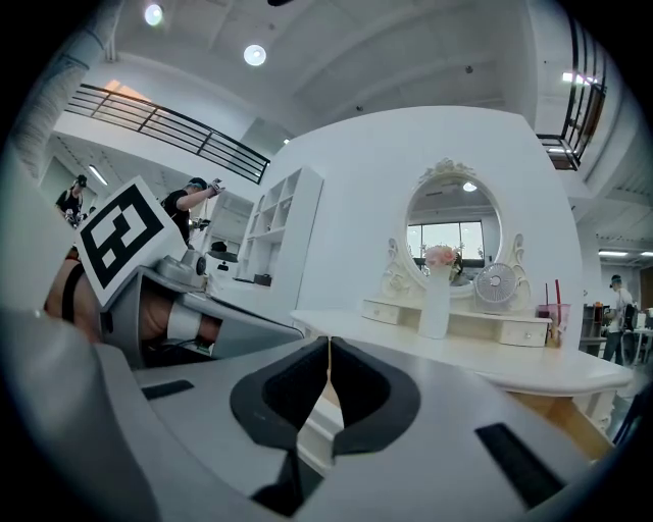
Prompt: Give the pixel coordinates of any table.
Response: (458,351)

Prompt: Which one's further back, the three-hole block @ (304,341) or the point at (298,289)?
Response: I can't spot any three-hole block.

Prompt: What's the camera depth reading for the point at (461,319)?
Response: The camera is 0.42m from the point at (461,319).

